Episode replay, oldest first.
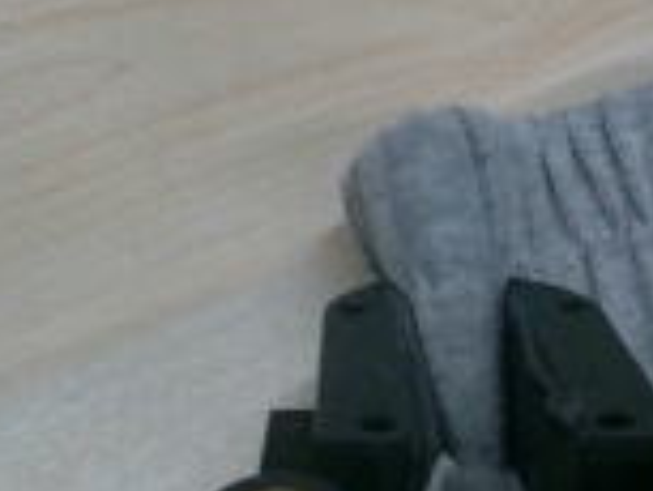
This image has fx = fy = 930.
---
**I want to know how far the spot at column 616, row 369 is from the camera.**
~8.1 centimetres

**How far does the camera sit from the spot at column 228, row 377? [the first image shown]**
~11.6 centimetres

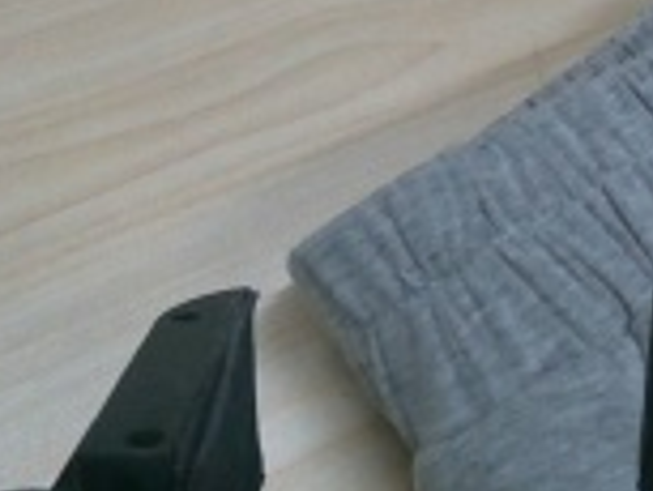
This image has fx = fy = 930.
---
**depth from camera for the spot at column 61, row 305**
~17.4 centimetres

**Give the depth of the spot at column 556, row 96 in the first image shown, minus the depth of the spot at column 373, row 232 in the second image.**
-3.3 centimetres

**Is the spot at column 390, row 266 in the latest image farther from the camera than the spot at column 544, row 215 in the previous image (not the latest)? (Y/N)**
Y

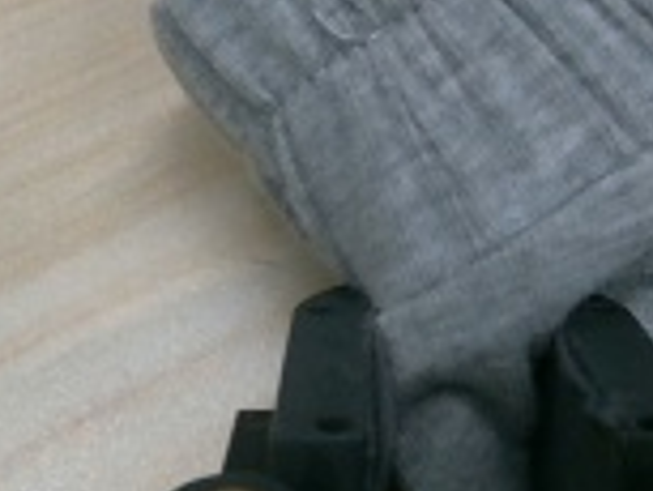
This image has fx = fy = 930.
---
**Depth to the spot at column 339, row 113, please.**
~8.6 centimetres

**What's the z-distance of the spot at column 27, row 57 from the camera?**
~12.9 centimetres

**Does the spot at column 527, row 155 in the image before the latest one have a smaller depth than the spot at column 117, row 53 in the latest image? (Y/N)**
N

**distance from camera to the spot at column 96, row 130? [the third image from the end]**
~12.7 centimetres

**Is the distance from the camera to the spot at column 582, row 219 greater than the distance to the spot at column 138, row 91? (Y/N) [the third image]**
N

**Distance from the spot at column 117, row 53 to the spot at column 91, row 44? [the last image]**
~0.4 centimetres

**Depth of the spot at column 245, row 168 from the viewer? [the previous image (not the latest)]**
~19.4 centimetres

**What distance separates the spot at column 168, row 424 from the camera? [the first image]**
~11.3 centimetres

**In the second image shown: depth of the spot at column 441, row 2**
~22.3 centimetres

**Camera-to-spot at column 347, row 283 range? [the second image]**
~16.7 centimetres

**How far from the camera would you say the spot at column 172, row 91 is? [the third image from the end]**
~13.0 centimetres

